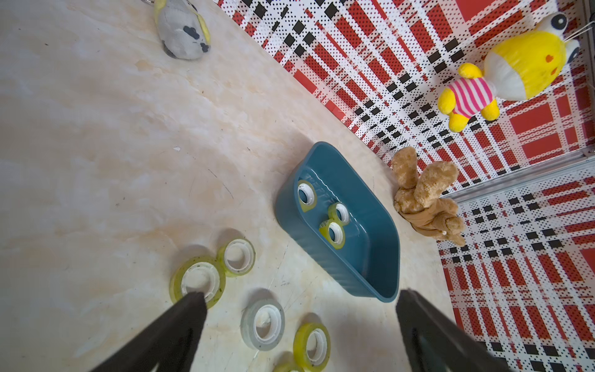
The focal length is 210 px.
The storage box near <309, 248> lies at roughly twelve inches from the camera.
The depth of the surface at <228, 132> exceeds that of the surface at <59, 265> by six inches.
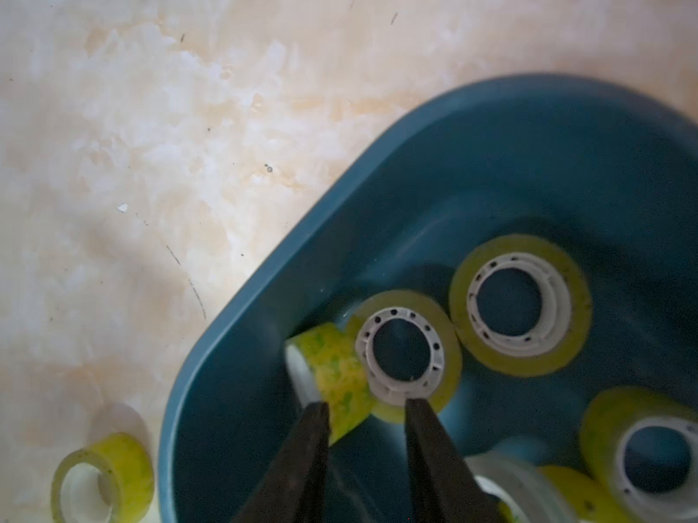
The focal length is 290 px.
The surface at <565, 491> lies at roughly four inches from the camera.
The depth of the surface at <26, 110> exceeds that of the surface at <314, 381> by four inches.
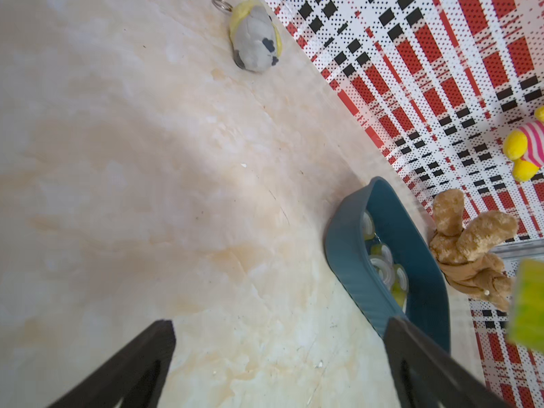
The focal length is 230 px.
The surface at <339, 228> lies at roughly twelve inches from the camera.
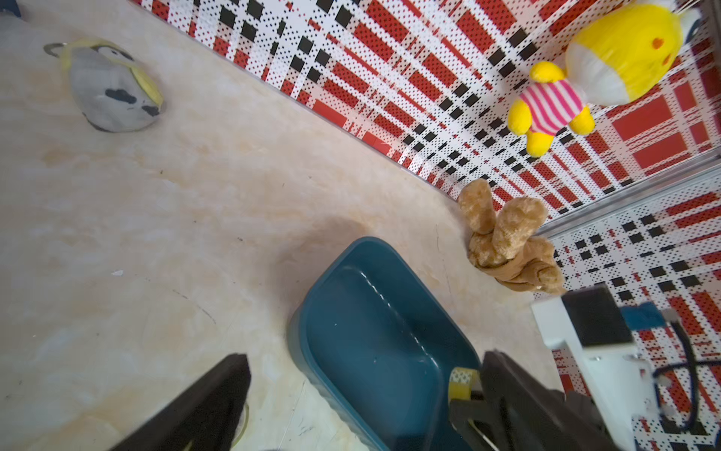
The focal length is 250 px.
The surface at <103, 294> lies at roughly eight inches from the camera.
